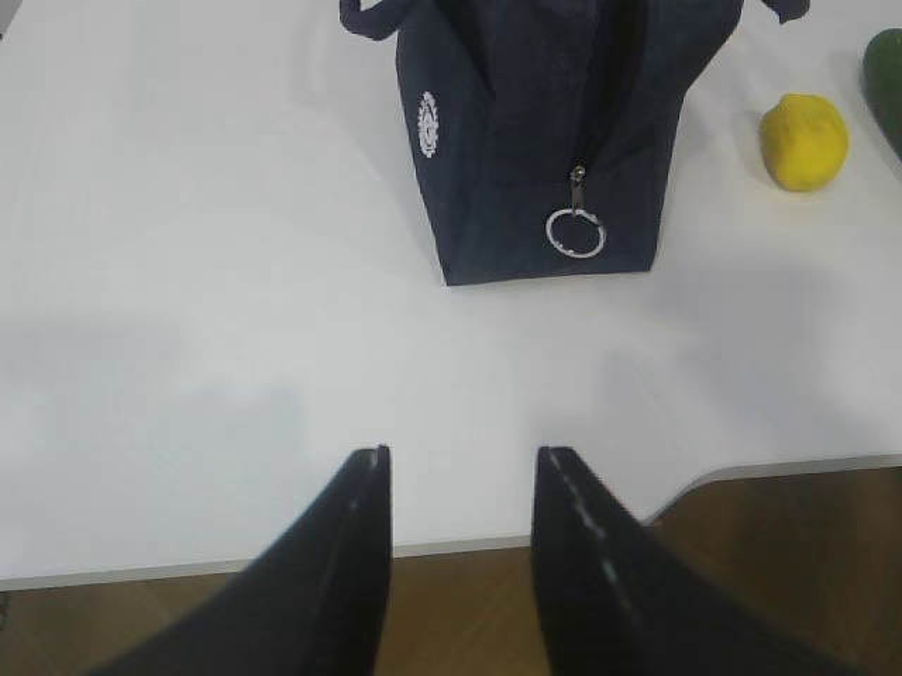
Robot self-check: advance 400 mm in gripper direction; still short of the bag at 543,104?
No.
what's the side-to-side gap from the fingers to the bag at 543,104
No need to be exact.
37 mm right.
Need the left-right offset of the lemon at 804,133 wrt the fingertips. No need to be exact.
212 mm right.
